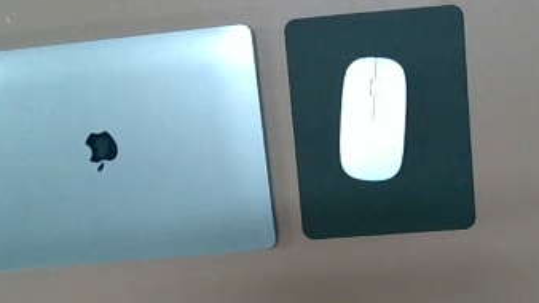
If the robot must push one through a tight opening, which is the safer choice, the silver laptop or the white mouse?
The white mouse
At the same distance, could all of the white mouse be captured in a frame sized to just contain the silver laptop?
Yes
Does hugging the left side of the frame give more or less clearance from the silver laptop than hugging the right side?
Less
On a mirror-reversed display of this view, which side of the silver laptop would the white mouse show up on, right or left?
Left
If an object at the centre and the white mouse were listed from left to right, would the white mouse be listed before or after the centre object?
After
